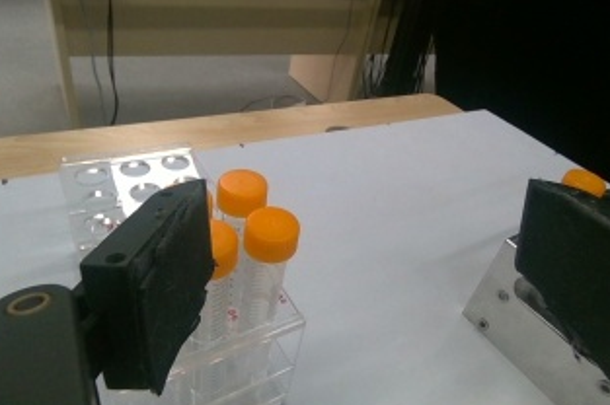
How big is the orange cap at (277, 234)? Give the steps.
Real size ≈ 2.0 cm
Endpoints: (244, 234), (299, 234)
Apparent size = 299 − 244 = 55 px
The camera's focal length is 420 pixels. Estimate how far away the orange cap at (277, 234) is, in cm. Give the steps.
Depth = focal length × real size ÷ apparent size = 420 × 2.0 ÷ 55 = 15.3 cm
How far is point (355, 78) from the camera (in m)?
1.851
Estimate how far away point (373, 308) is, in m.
0.292
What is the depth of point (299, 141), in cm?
45.6
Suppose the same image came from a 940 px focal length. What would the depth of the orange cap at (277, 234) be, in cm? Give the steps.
Depth = focal length × real size ÷ apparent size = 940 × 2.0 ÷ 55 = 34.2 cm
